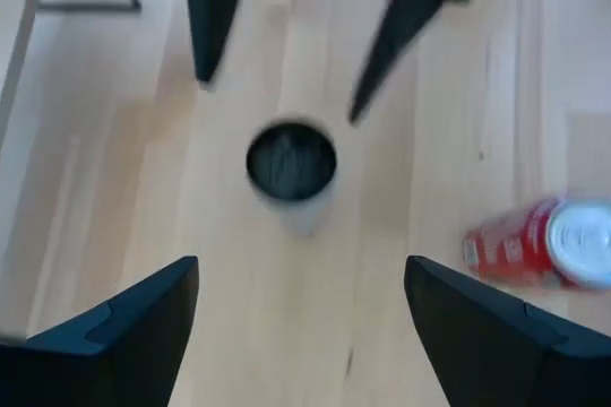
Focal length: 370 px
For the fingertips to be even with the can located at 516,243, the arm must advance 12.7cm.
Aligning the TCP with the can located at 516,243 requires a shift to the right.
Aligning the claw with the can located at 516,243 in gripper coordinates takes 16.0cm right and 5.2cm down.
